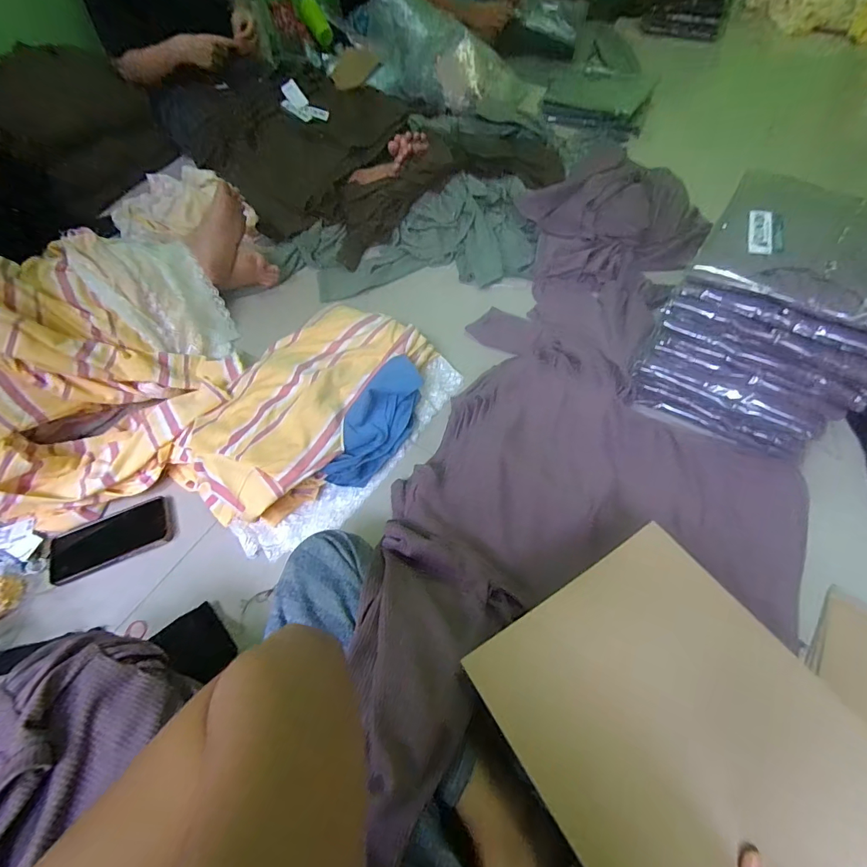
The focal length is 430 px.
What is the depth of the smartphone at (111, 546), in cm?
64.8
